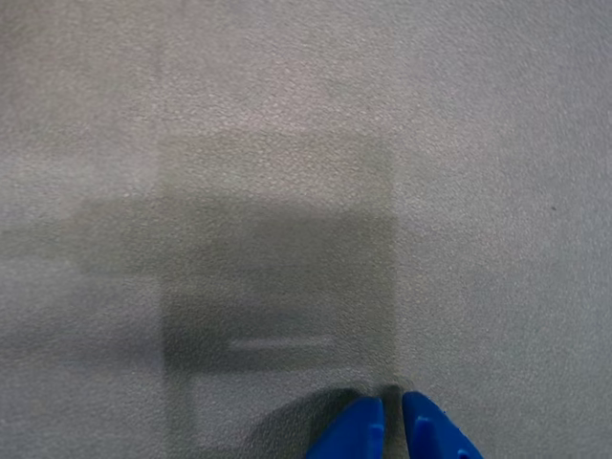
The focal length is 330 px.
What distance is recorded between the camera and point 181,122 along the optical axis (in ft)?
0.21

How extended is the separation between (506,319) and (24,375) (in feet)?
0.32

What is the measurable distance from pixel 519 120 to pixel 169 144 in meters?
0.07

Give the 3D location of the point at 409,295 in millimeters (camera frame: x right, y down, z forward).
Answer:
(22, 13, 70)

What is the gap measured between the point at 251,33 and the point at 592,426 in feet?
0.38

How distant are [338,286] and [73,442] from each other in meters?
0.06

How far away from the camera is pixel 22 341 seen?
62 mm

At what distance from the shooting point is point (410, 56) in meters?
0.07

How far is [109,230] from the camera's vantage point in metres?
0.06

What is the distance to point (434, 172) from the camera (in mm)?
70

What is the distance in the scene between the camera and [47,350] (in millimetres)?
63

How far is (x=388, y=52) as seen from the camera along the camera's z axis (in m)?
0.07

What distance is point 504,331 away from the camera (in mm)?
73

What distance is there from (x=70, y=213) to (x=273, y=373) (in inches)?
1.96

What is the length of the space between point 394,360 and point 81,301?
6.3 centimetres

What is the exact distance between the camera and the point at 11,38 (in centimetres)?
6.1

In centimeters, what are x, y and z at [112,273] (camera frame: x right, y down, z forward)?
(-3.7, 0.8, 6.4)

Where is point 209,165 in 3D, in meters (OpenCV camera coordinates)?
(-0.018, -0.013, 0.065)
